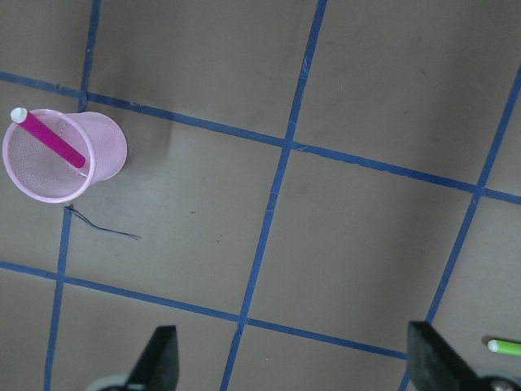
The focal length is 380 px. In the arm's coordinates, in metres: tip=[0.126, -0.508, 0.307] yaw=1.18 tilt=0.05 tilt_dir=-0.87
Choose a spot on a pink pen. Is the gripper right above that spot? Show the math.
Pink pen: at (20, 116)
Where the gripper would land: (278, 203)
Gap right in the image ≈ -0.230 m
Gap up in the image ≈ 0.104 m
Image right, in the arm's axes = (cos(yaw), sin(yaw)) = (cos(1.18), sin(1.18)) = (0.381, 0.925)
Image up, in the arm's axes = (-sin(yaw), cos(yaw)) = (-0.925, 0.381)
Move = gap right · image right + gap up · image up = -0.230 · (0.381, 0.925) + 0.104 · (-0.925, 0.381) = (-0.184, -0.173) m
New position = tip + move = (0.126, -0.508) + (-0.184, -0.173) = (-0.058, -0.681) m
Length of the move = √((-0.184)² + (-0.173)²) = 0.253 m
Lined up (within 0.02 m)? 0.253 ≥ 0.02, so no
